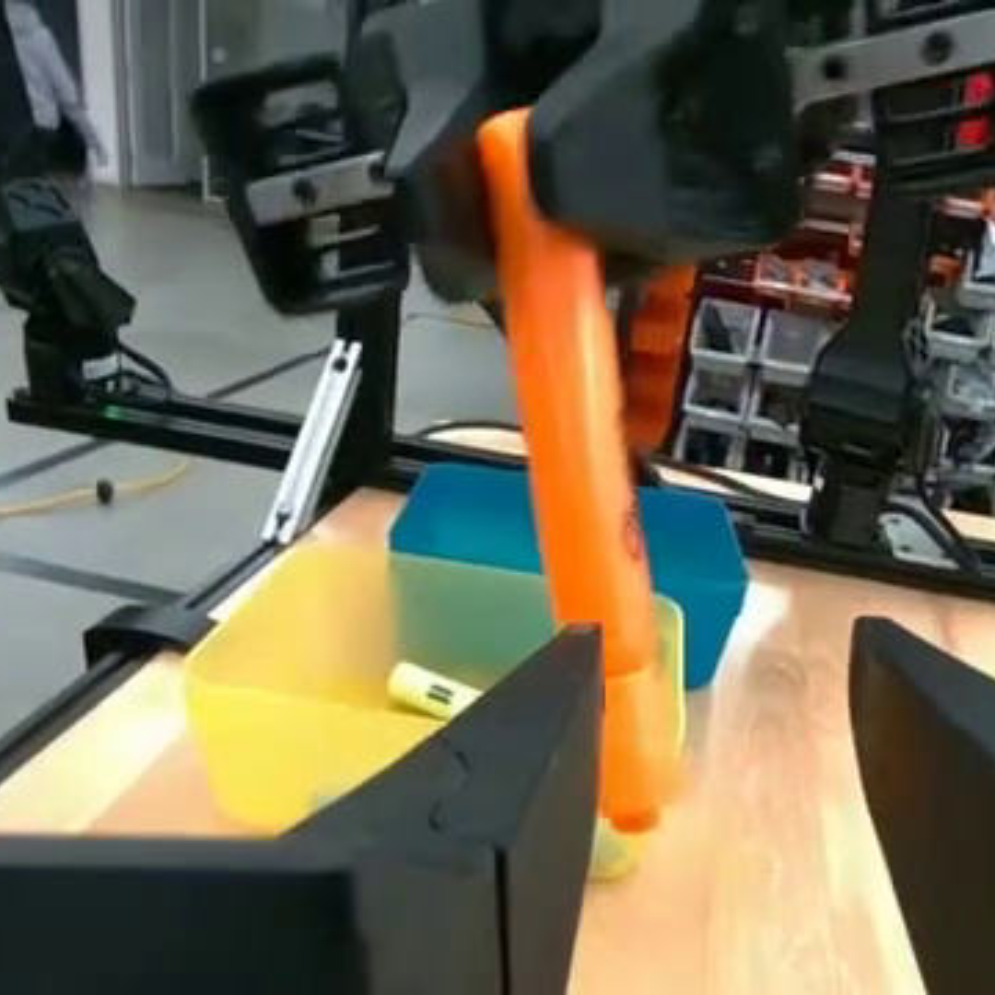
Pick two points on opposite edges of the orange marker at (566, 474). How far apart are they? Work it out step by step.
Actual size ≈ 1.6 cm
Opposite edges: (532, 480), (627, 465)
Size in the image = √((627 - 532)² + (480 - 465)²) = 96 px
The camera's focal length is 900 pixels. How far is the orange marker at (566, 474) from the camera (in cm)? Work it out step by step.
Distance = focal length × actual size / size in the image = 900 × 1.6 / 96 = 15.0 cm
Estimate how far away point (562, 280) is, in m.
0.139
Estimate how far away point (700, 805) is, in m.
0.391
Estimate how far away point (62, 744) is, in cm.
36.6
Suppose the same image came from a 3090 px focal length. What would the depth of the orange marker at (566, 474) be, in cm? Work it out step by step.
Distance = focal length × actual size / size in the image = 3090 × 1.6 / 96 = 51.5 cm
